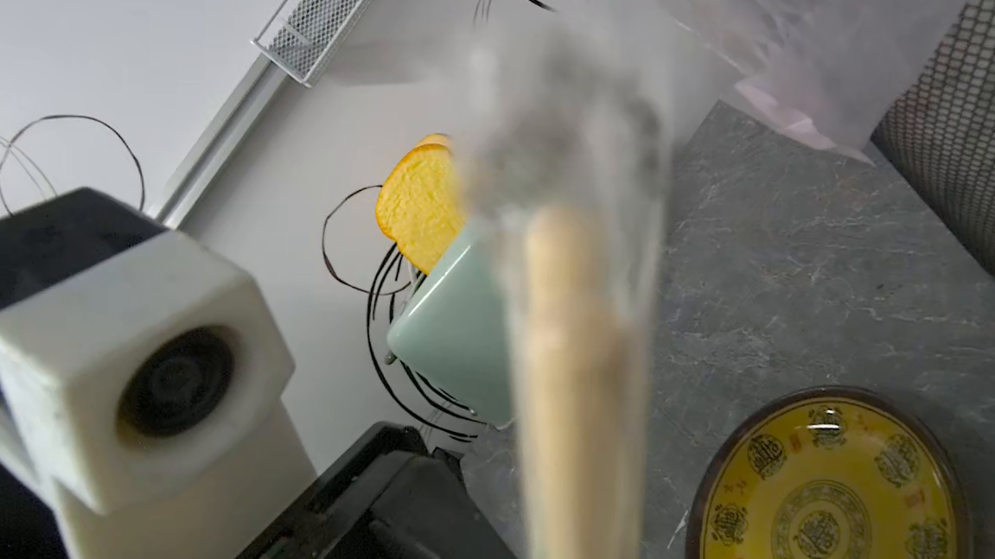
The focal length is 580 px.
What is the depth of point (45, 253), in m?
0.09
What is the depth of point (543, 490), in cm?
5.3
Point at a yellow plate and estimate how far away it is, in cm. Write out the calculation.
Pixel: (831, 530)
Edges: (687, 558), (971, 544)
Span in pixels = √((971 − 687)² + (558 − 544)²) = 284 px
Physical span ≈ 14.4 cm
Distance = focal length × physical span / span in pixels = 580 × 14.4 / 284 = 29.4 cm
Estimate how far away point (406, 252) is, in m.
0.56
